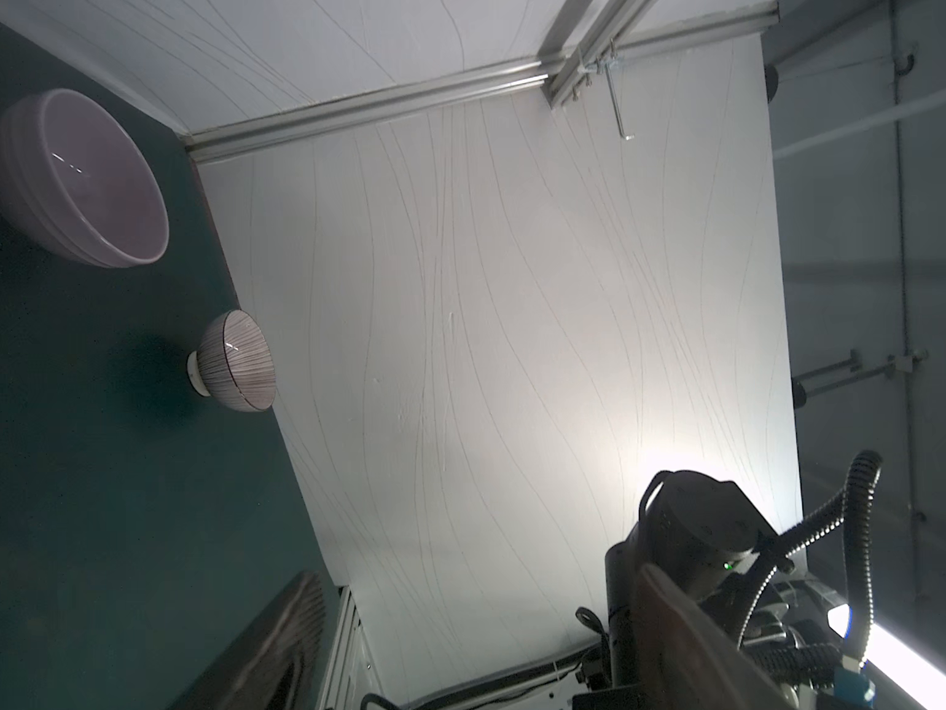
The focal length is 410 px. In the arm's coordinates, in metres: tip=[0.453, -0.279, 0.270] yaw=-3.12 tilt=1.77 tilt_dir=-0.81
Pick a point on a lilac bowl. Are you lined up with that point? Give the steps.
Lilac bowl: pixel (82, 178)
Spot straight below the gripper: left of the image
Error right in the image: about -0.312 m, ignoring height (the point only appears right of the landing spot because of the viewpoint)
Error up in the image: about 0.159 m
Image right, in the arm's axes = (cos(yaw), sin(yaw)) = (cos(-3.12), sin(-3.12)) = (-1.000, -0.022)
Image up, in the arm's axes = (-sin(yaw), cos(yaw)) = (0.022, -1.000)
Move = error right * image right + error up * image up = -0.312 * (-1.000, -0.022) + 0.159 * (0.022, -1.000) = (0.315, -0.152) m
Target = tip + move = (0.453, -0.279) + (0.315, -0.152) = (0.768, -0.431) m
Distance to move = sqrt(0.315^2 + (-0.152)^2) = 0.350 m
Lined up (within 0.02 m)? 0.350 >= 0.02, so no
